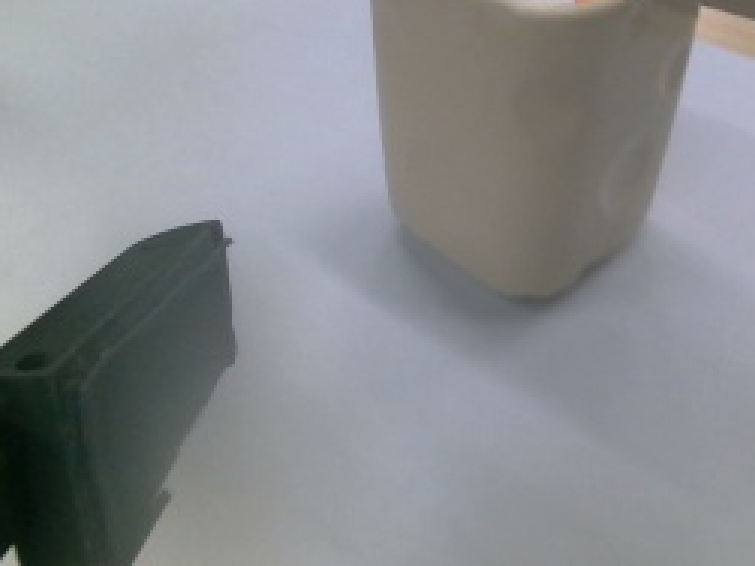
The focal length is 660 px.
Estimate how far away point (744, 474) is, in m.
0.178
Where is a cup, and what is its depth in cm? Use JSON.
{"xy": [533, 100], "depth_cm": 16.8}
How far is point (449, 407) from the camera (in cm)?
19.4
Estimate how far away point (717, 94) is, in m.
0.334
